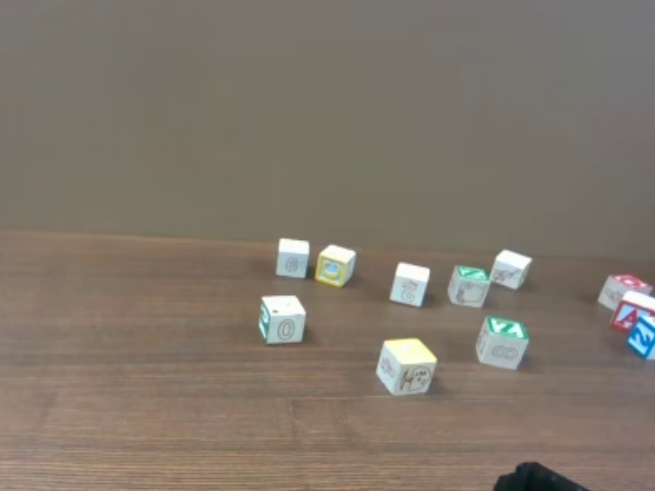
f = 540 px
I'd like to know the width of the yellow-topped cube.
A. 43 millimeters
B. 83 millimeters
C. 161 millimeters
A

